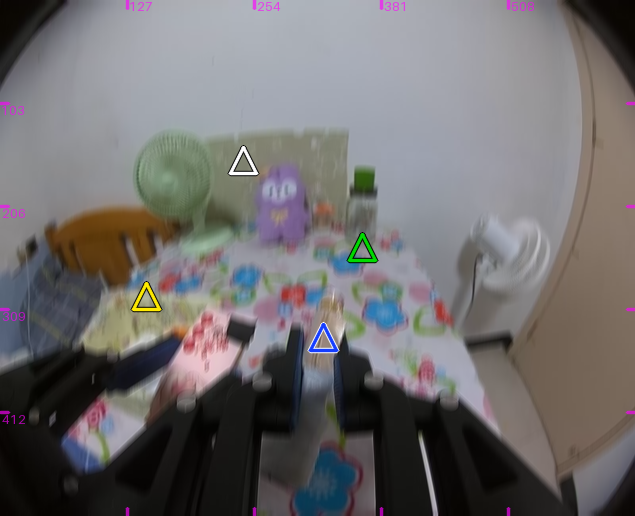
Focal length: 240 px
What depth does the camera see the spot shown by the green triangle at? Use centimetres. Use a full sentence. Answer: As far as I can tell, the spot shown by the green triangle is 61.4 centimetres from the camera.
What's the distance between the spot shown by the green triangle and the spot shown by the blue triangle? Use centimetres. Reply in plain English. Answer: Straight-line distance, the spot shown by the green triangle to the spot shown by the blue triangle: 53.0 centimetres.
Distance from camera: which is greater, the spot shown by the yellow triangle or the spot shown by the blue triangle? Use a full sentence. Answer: Comparing the spot shown by the blue triangle and the spot shown by the yellow triangle, the more distant object is the spot shown by the yellow triangle.
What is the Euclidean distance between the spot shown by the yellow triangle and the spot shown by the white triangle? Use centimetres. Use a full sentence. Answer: As the crow flies, the spot shown by the yellow triangle to the spot shown by the white triangle is 51.4 centimetres.
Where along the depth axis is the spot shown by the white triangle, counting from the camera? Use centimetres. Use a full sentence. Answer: In this image, the depth of the spot shown by the white triangle is roughly 65.3 centimetres.
